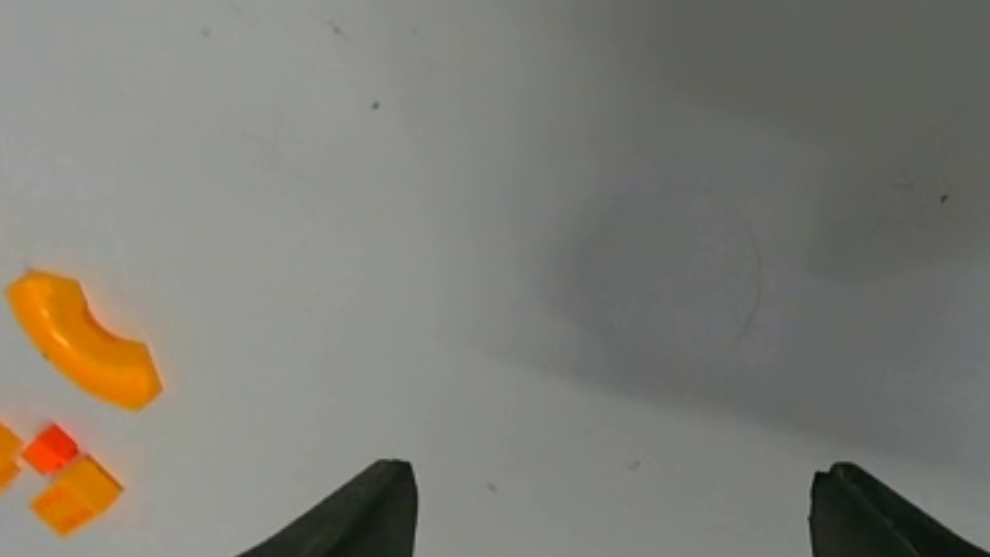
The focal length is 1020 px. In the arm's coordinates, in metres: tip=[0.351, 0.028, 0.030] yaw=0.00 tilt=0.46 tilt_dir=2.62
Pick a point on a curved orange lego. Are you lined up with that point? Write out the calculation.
Curved orange lego: pixel (109, 364)
Going straight down, the gripper lands at: (712, 310)
Offset right in the picture ≈ -0.158 m
Offset up in the picture ≈ -0.055 m
Picture right, in the arm's axes = (cos(yaw), sin(yaw)) = (cos(0.00), sin(0.00)) = (1.000, 0.000)
Picture up, in the arm's axes = (-sin(yaw), cos(yaw)) = (0.000, 1.000)
Move = offset right · picture right + offset up · picture up = -0.158 · (1.000, 0.000) + (-0.055) · (0.000, 1.000) = (-0.158, -0.055) m
New position = tip + move = (0.351, 0.028) + (-0.158, -0.055) = (0.193, -0.027) m
Length of the move = √((-0.158)² + (-0.055)²) = 0.167 m
Lined up (within 0.02 m)? 0.167 ≥ 0.02, so no
